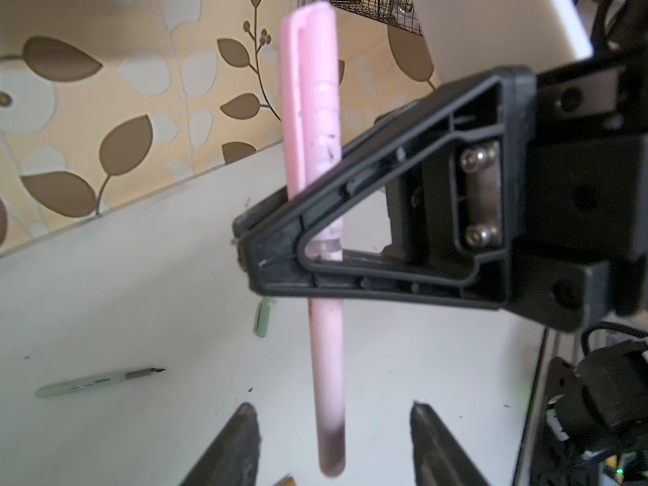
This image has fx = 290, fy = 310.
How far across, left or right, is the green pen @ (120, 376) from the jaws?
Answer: 25.2 centimeters to the left
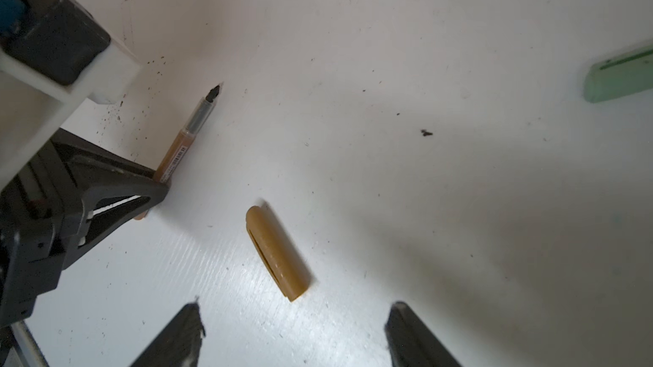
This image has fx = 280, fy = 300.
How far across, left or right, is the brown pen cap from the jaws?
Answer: 0.4 centimeters to the left
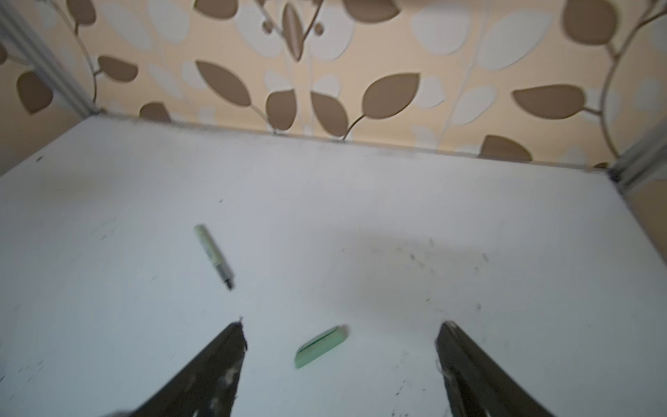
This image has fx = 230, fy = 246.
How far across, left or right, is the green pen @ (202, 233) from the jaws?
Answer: 21.6 centimeters to the left
